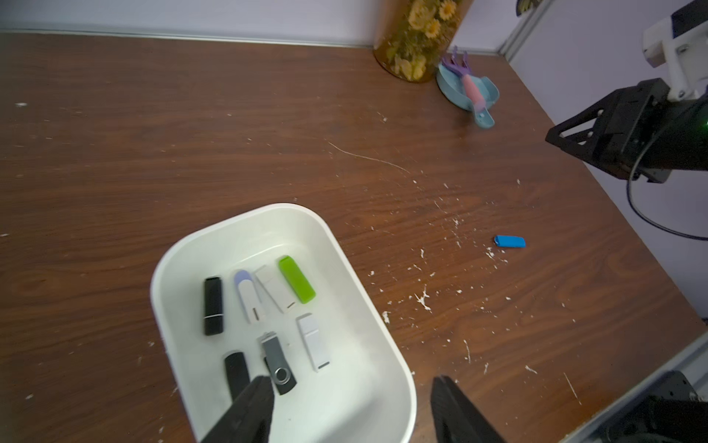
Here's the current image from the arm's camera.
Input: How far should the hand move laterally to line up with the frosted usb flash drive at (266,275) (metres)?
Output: left: 0.102
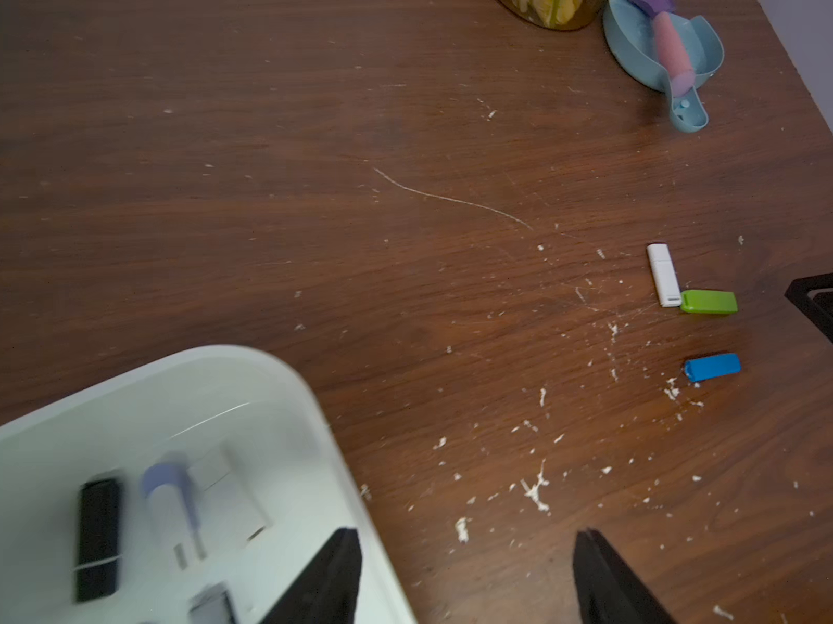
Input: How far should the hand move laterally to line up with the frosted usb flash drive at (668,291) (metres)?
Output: right: 0.183
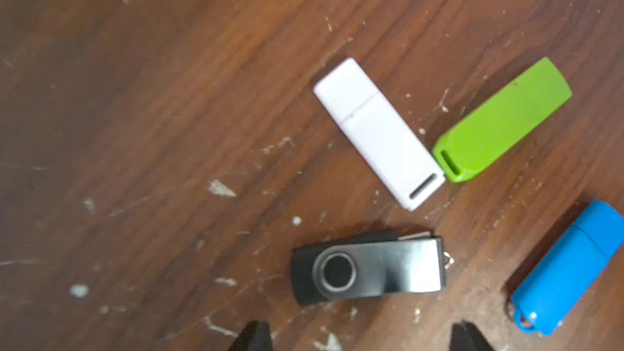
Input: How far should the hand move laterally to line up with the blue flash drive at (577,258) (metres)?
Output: right: 0.080
